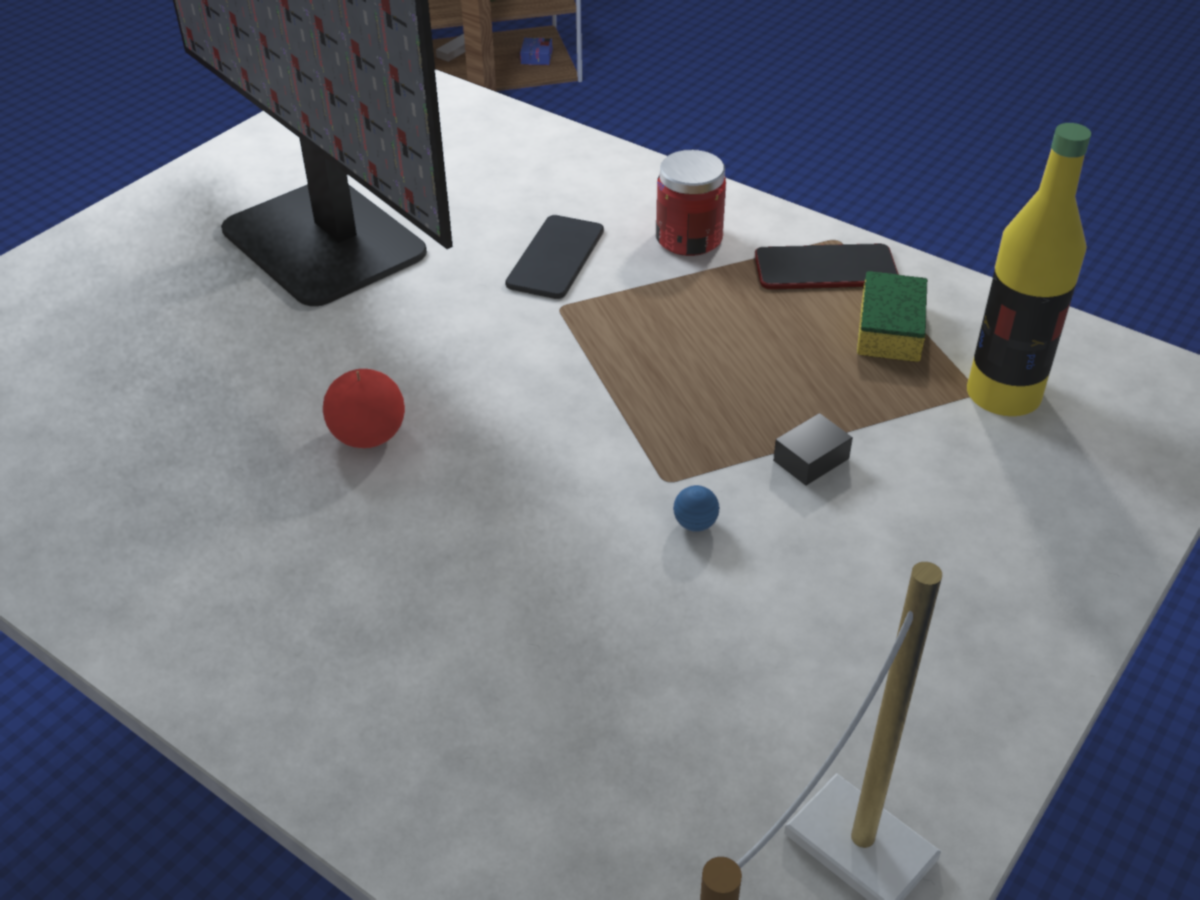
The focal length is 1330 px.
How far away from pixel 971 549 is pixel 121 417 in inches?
33.34

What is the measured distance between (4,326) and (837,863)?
1059 millimetres

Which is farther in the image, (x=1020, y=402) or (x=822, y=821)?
(x=1020, y=402)

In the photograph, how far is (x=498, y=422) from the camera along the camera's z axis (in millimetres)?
1345

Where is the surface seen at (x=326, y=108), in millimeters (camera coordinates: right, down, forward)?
(-286, -358, 1394)

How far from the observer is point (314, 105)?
1.414 meters

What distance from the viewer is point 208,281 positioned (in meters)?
1.523

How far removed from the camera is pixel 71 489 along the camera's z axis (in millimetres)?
1280

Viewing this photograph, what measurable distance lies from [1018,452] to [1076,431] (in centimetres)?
7.1

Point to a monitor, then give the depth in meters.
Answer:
(340, 120), 1.381 meters

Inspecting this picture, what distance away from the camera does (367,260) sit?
60.36 inches

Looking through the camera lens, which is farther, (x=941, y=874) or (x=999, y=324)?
(x=999, y=324)

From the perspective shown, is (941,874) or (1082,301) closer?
(941,874)

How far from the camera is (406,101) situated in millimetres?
1251

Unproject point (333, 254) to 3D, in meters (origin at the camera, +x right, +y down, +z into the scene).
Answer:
(-0.309, -0.226, 1.542)

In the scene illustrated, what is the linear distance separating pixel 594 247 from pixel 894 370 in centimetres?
38.8

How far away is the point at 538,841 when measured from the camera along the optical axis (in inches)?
39.49

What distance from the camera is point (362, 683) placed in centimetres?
111.1

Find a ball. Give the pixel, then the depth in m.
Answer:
[696, 508], 1.204 m
